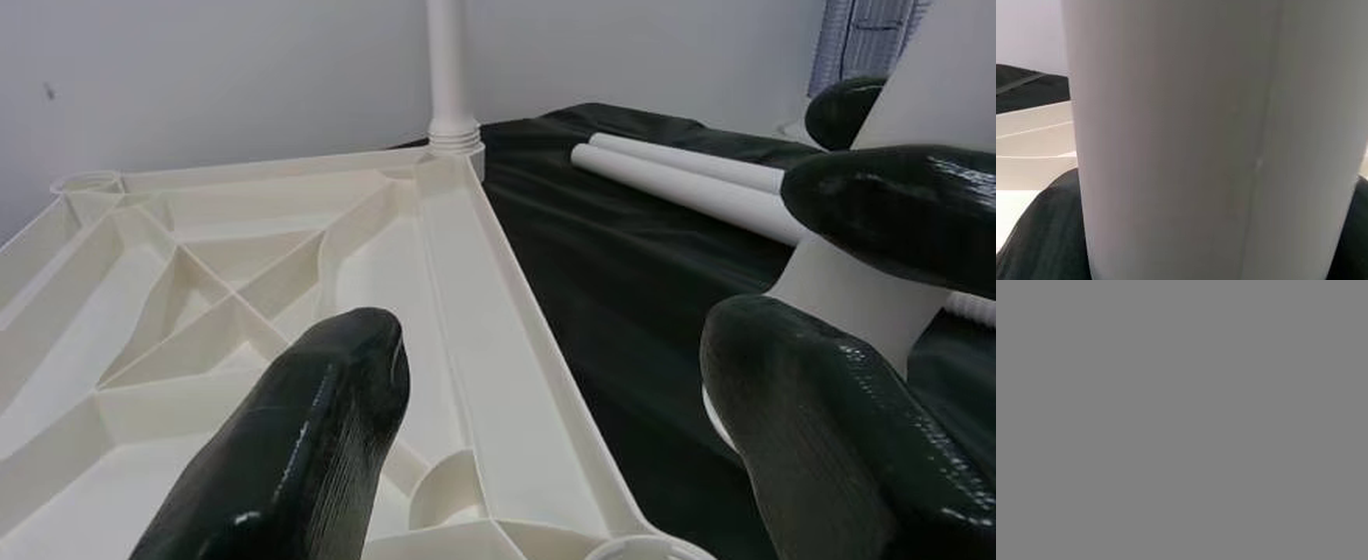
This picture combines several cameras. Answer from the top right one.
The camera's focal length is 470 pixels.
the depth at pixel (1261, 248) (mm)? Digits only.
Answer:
55
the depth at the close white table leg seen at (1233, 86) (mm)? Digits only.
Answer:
55
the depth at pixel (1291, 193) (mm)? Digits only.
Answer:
55
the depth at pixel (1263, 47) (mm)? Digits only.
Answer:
54
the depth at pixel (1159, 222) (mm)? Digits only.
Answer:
54
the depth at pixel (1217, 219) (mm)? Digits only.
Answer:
53
